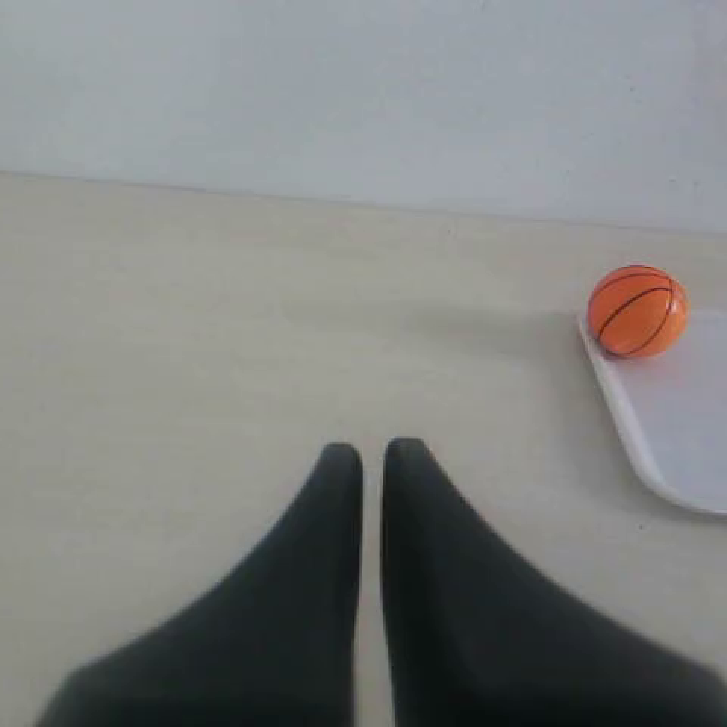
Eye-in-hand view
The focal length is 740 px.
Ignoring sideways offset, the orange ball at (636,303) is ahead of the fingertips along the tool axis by 337mm.
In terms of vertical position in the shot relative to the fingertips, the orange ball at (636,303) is further up.
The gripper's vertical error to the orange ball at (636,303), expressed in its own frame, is 75mm down.
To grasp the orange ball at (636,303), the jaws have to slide right.
